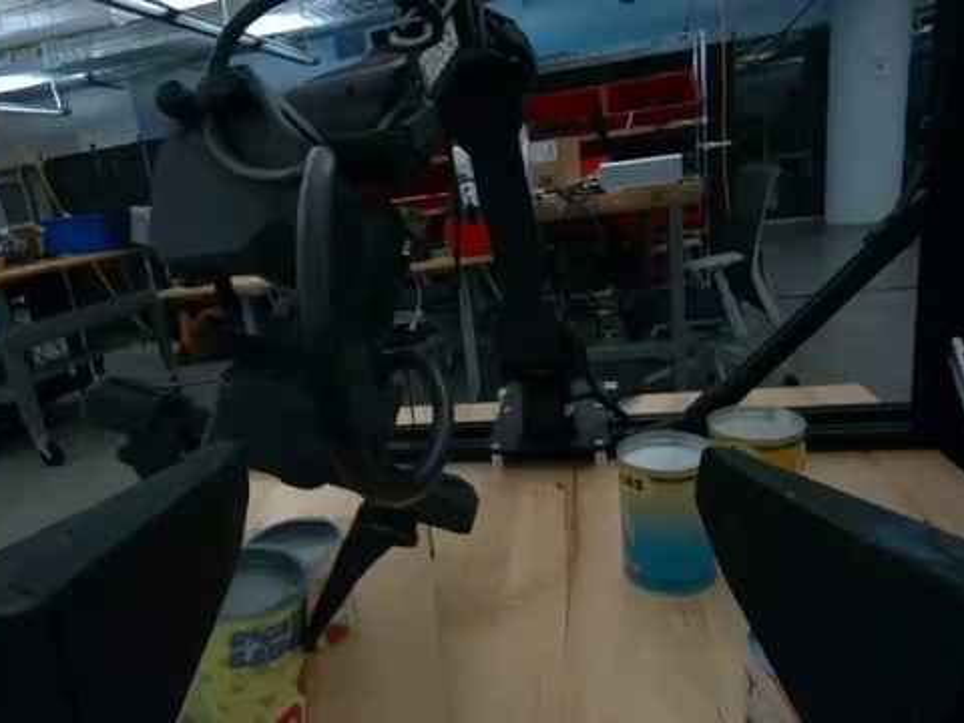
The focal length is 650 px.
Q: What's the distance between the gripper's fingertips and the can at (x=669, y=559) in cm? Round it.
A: 39 cm
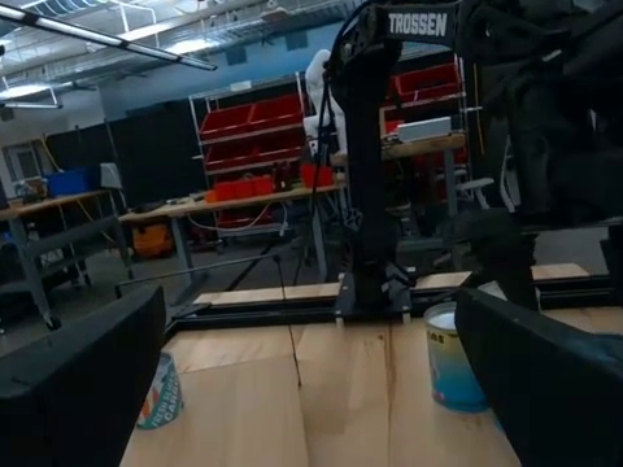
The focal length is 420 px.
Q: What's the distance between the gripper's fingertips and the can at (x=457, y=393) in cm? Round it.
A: 41 cm
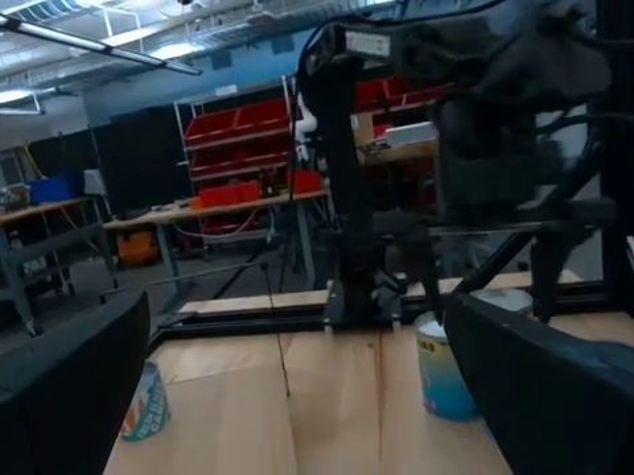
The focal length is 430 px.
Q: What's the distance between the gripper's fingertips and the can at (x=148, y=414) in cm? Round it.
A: 39 cm
